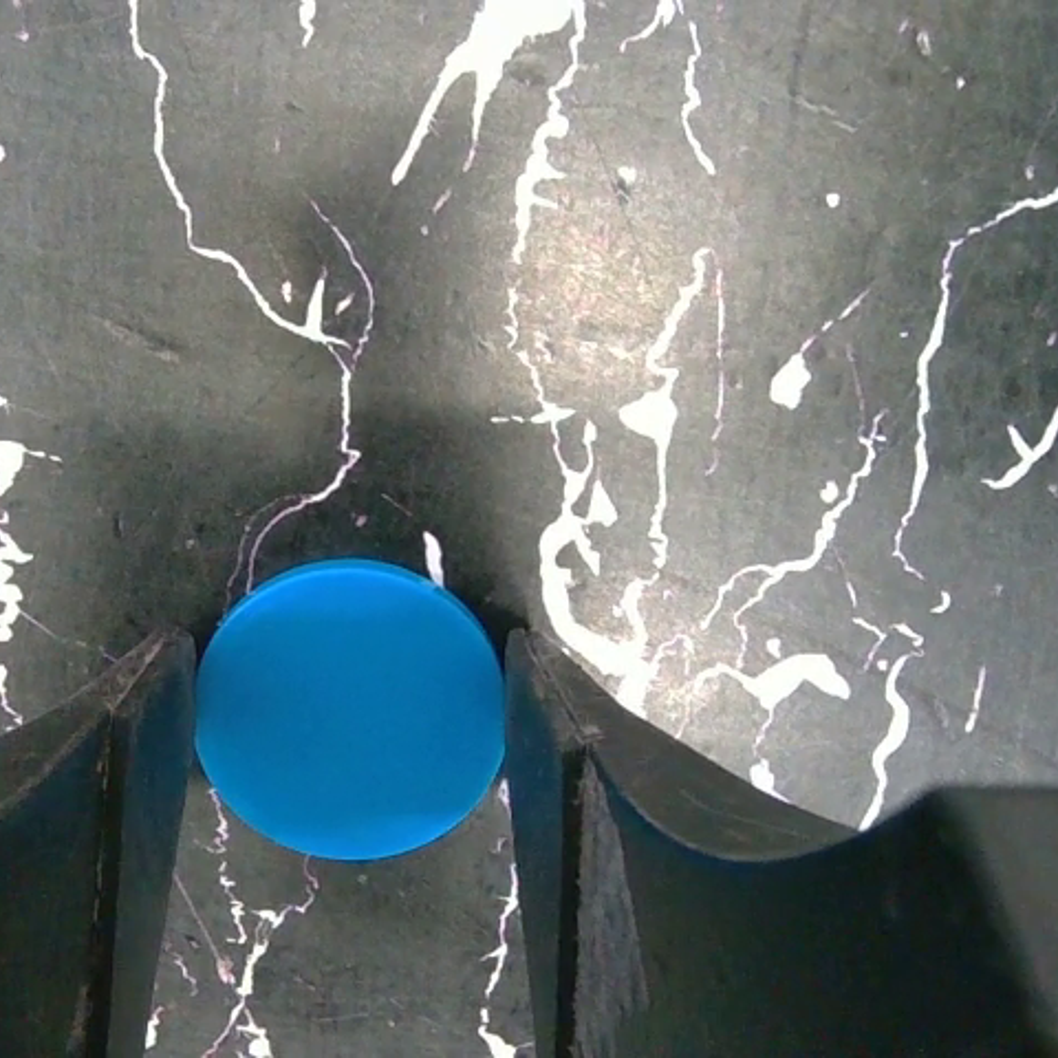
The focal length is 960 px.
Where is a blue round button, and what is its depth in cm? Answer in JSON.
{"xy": [349, 677], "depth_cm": 14.4}
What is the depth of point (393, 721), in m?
0.146
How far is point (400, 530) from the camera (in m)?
0.147
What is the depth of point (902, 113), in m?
0.131
